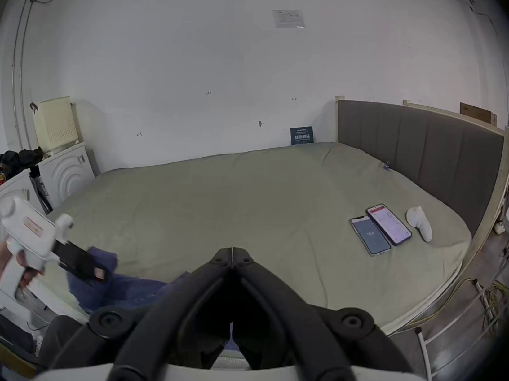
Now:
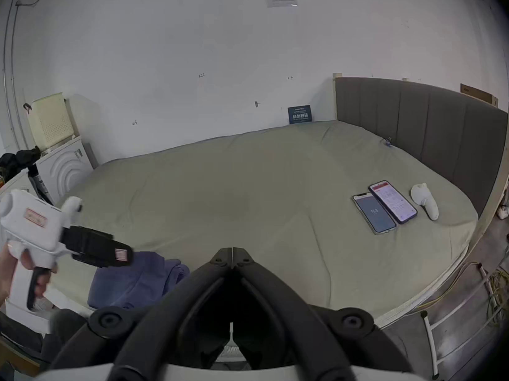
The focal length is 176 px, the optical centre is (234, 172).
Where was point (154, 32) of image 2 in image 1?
[164, 46]
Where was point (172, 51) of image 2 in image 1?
[180, 66]
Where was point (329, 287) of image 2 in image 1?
[325, 304]
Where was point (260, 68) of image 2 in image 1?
[265, 89]
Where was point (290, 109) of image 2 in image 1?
[292, 130]
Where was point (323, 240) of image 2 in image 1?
[321, 260]
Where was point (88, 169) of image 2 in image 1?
[90, 176]
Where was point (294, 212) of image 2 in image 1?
[294, 233]
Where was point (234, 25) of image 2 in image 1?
[242, 44]
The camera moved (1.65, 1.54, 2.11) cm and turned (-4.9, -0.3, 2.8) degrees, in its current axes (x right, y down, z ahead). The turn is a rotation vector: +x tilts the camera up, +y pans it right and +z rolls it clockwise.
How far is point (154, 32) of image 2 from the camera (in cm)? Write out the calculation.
Same point in image 1: (164, 46)
Lens distortion: too large to triangulate
Estimated depth ≈ 92.9 cm
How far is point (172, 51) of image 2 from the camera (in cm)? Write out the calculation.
Same point in image 1: (180, 66)
Lens distortion: too large to triangulate
Estimated depth ≈ 101.0 cm
